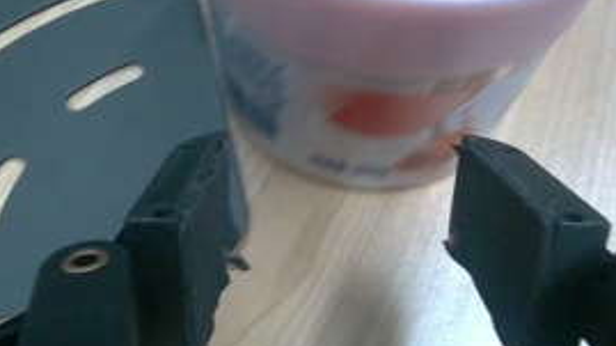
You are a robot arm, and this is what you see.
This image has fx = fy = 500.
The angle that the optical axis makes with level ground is 61 deg.
